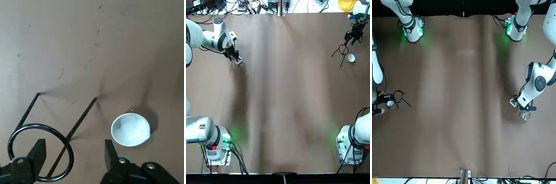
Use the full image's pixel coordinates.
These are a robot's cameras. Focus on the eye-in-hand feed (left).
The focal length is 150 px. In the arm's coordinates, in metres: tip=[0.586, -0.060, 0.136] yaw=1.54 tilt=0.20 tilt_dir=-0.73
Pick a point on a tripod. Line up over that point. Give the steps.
Tripod: pixel (43, 147)
Going straight down, the gripper lands at: (88, 103)
Error right in the image ≈ -0.026 m
Error up in the image ≈ 0.009 m (measured parallel to the ground, though from here the point appears below the landing spot)
Image right, in the arm's axes = (cos(yaw), sin(yaw)) = (cos(1.54), sin(1.54)) = (0.031, 1.000)
Image up, in the arm's axes = (-sin(yaw), cos(yaw)) = (-1.000, 0.031)
Move = error right × image right + error up × image up = -0.026 × (0.031, 1.000) + 0.009 × (-1.000, 0.031) = (-0.010, -0.026) m
Goal = tip + move = (0.586, -0.060) + (-0.010, -0.026) = (0.576, -0.086) m
Length of the move = √((-0.010)² + (-0.026)²) = 0.028 m
Lined up already (within 0.02 m)? 0.028 ≥ 0.02, so no
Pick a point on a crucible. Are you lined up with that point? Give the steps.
Crucible: pixel (131, 129)
Going straight down, the gripper lands at: (88, 103)
Error right in the image ≈ 0.079 m
Error up in the image ≈ -0.044 m
Image right, in the arm's axes = (cos(yaw), sin(yaw)) = (cos(1.54), sin(1.54)) = (0.031, 1.000)
Image up, in the arm's axes = (-sin(yaw), cos(yaw)) = (-1.000, 0.031)
Move = error right × image right + error up × image up = 0.079 × (0.031, 1.000) + (-0.044) × (-1.000, 0.031) = (0.046, 0.078) m
Goal = tip + move = (0.586, -0.060) + (0.046, 0.078) = (0.632, 0.018) m
Length of the move = √(0.046² + 0.078²) = 0.091 m
Lined up (within 0.02 m)? 0.091 ≥ 0.02, so no
